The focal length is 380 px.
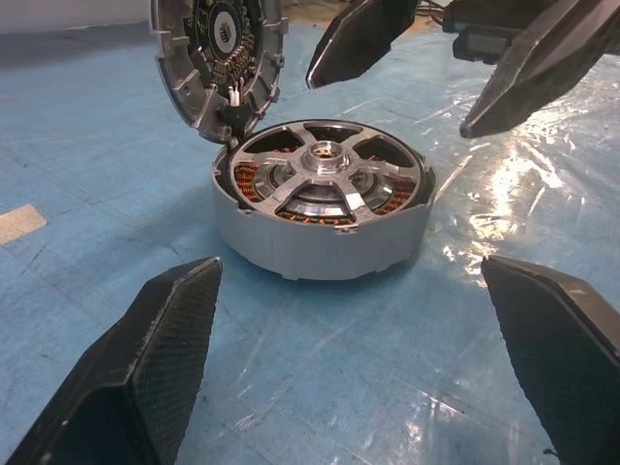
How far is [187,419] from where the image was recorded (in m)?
0.080

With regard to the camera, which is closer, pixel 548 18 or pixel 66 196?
pixel 548 18

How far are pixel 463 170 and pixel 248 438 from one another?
20.1cm

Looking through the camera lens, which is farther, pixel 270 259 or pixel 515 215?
pixel 515 215

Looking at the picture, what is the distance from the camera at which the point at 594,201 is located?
0.221 meters

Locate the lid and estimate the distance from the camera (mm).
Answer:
(218,61), 155 mm

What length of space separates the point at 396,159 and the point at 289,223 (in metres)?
0.071

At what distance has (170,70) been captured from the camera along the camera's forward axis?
0.125 meters

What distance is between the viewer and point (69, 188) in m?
0.201

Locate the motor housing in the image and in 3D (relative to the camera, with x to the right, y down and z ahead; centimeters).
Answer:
(320,248), at (0.1, 0.4, 12.7)

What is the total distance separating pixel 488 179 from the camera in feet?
0.757

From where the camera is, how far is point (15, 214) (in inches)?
7.00

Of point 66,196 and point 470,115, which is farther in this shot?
point 66,196

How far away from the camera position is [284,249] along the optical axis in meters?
0.129

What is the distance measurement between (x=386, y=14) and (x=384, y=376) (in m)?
0.149

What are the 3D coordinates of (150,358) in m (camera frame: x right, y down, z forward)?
(-0.028, 0.021, 0.064)

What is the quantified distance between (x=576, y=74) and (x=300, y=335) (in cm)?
11.9

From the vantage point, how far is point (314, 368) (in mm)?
121

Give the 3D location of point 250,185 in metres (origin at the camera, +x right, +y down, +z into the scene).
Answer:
(-0.025, -0.020, 0.147)
